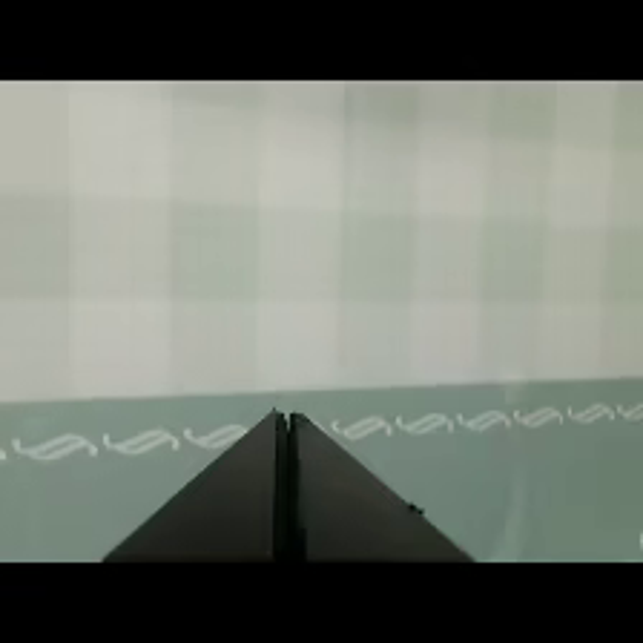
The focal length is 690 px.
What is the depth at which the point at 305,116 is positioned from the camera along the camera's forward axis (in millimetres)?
311

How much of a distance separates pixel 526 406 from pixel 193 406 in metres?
0.180

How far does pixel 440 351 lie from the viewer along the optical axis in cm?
34.8

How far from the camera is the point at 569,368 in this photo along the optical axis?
0.377 metres

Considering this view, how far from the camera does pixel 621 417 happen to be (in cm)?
39.1

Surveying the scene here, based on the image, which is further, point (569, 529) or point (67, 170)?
point (569, 529)

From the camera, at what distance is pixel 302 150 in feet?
1.026

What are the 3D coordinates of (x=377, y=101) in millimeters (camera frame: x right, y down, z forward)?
(36, -108, 323)

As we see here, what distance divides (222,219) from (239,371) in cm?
6.8

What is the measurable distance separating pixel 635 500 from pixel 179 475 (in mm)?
266

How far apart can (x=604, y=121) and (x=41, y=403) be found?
0.316 metres

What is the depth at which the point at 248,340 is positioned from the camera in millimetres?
311

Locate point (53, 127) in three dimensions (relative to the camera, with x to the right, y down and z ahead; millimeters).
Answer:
(-98, -82, 274)

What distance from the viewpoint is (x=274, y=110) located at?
0.306 m

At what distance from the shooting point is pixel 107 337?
0.950ft

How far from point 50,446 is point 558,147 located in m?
0.289

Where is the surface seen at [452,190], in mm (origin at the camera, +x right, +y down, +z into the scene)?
(76, -70, 342)

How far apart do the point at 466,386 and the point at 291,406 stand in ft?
0.314

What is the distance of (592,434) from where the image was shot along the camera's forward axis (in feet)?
1.262
